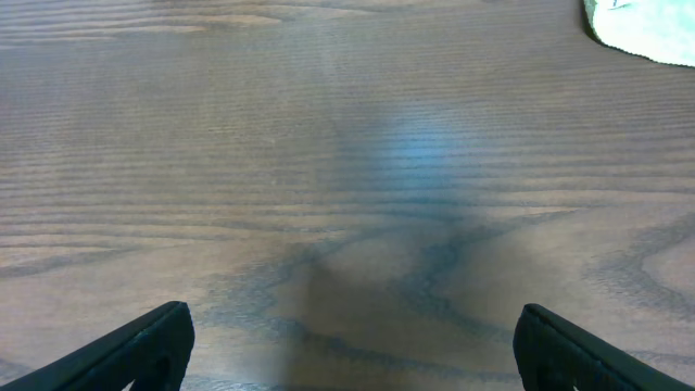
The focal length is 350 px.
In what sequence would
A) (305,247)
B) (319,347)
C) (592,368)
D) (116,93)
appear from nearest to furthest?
1. (592,368)
2. (319,347)
3. (305,247)
4. (116,93)

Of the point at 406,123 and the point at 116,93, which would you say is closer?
the point at 406,123

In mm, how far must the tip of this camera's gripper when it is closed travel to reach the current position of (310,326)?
98

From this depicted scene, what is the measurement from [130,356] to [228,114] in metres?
0.201

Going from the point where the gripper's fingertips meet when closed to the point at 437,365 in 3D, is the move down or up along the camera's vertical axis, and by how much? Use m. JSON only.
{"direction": "down", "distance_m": 0.050}

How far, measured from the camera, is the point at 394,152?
0.224 m

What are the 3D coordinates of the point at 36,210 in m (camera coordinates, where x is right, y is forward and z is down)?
(-0.202, 0.225, 0.009)

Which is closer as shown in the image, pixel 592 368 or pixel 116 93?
pixel 592 368

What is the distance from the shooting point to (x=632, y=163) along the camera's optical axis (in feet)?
0.688

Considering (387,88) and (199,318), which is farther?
(387,88)

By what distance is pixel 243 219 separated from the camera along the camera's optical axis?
21.2cm

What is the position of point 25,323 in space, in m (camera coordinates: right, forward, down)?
(-0.181, 0.195, 0.071)

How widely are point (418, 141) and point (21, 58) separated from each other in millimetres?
328

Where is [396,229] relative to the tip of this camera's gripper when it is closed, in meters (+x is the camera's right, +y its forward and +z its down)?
(0.028, 0.108, -0.015)

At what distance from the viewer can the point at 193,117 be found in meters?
0.247

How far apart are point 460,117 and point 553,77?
0.074 meters

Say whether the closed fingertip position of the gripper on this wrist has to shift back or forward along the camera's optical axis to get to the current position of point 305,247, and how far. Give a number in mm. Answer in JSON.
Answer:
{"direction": "forward", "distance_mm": 107}

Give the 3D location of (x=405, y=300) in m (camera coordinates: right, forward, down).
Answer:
(0.030, 0.187, 0.055)

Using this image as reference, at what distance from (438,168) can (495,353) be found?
10.6cm

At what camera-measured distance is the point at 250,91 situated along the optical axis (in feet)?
0.832

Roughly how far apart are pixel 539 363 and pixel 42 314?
247 millimetres

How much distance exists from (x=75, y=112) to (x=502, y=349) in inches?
12.65

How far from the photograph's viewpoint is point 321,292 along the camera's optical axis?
0.628 feet

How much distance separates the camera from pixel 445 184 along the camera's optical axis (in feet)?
0.698

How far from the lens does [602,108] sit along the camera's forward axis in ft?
0.747

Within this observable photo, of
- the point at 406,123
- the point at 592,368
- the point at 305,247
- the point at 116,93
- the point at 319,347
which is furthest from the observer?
the point at 116,93

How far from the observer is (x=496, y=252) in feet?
0.636
